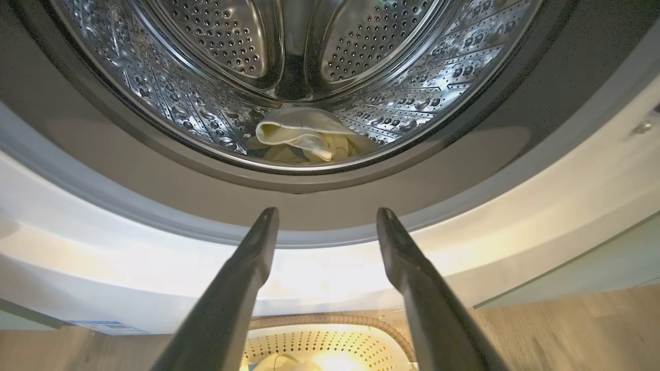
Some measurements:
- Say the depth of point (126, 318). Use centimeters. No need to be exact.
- Looks like 30 centimeters.
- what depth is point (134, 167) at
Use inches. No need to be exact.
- Maybe 6 inches.
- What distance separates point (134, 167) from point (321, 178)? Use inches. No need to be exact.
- I get 6 inches.
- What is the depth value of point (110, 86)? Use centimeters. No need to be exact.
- The depth is 17 centimeters.
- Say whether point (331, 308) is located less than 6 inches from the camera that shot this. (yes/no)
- No.
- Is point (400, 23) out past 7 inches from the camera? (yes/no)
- Yes.
